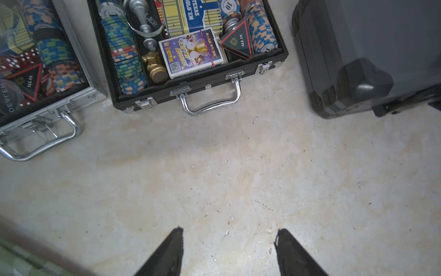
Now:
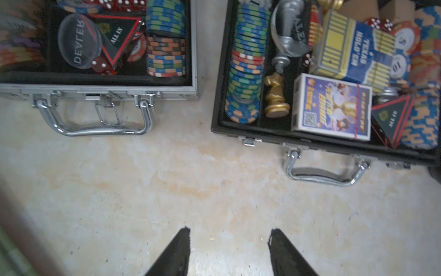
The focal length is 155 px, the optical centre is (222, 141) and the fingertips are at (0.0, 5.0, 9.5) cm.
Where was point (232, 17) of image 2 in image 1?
[100, 32]
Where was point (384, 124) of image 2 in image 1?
[237, 46]
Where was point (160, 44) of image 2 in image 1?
[56, 70]
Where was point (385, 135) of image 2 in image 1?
[243, 54]
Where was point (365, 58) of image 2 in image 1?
[198, 11]
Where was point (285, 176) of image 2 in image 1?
[191, 117]
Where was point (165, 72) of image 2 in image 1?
[66, 85]
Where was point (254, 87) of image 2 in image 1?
[132, 67]
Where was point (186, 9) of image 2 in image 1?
[68, 42]
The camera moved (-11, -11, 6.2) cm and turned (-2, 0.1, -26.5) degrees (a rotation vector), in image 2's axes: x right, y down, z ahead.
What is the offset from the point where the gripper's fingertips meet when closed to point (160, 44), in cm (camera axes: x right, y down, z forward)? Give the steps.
Match in image 1: (56, 70)
Lens distortion: small
Without the rotation = (56, 70) rotated by (2, -0.1, 26.5) degrees = (103, -6)
Parallax in x = 103 - 160 = -57 px
Pixels from centre = 103 - 222 = -119 px
Depth = (focal length × move right - pixels from centre × move ahead) / parallax = (155 × (-11) - (-119) × 6.2) / (-57) = (-1705 - (-737.8)) / (-57) = -967.2 / (-57) = 17.0 cm
Right of the camera ≈ -6.8 cm
Down from the camera ≈ -10.0 cm
Offset = (right, down, depth) - fingertips = (-6.8, -10.0, 17.0) - (0.0, 5.0, 9.5) = (-6.8, -15.0, 7.5) cm
Would the fingertips close on that exact spot? no
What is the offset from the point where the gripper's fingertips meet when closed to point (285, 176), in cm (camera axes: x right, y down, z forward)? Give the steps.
Match in image 1: (191, 117)
Lens distortion: small
Without the rotation = (191, 117) rotated by (2, -0.1, 26.5) degrees = (206, 100)
Parallax in x = 206 - 285 = -79 px
Pixels from centre = 206 - 222 = -16 px
Depth = (focal length × move right - pixels from centre × move ahead) / parallax = (155 × (-11) - (-16) × 6.2) / (-79) = (-1705 - (-99.2)) / (-79) = -1605.8 / (-79) = 20.3 cm
Right of the camera ≈ 8.2 cm
Down from the camera ≈ 4.4 cm
Offset = (right, down, depth) - fingertips = (8.2, 4.4, 20.3) - (0.0, 5.0, 9.5) = (8.2, -0.6, 10.8) cm
Would the fingertips close on that exact spot? no
